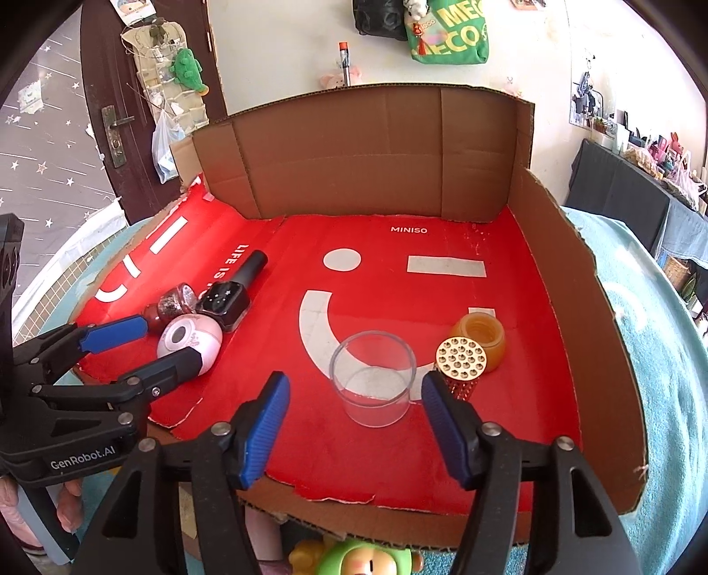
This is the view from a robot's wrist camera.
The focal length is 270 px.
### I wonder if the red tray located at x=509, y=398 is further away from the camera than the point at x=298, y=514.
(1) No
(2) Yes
(2) Yes

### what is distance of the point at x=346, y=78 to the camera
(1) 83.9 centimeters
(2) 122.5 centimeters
(1) 83.9 centimeters

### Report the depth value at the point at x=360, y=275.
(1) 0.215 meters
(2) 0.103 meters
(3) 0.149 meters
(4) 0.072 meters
(1) 0.215 meters

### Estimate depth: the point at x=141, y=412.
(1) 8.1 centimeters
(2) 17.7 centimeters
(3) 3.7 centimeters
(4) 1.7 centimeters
(1) 8.1 centimeters

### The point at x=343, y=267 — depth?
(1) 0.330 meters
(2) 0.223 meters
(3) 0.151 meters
(2) 0.223 meters

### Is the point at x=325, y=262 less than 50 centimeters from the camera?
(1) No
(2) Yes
(2) Yes

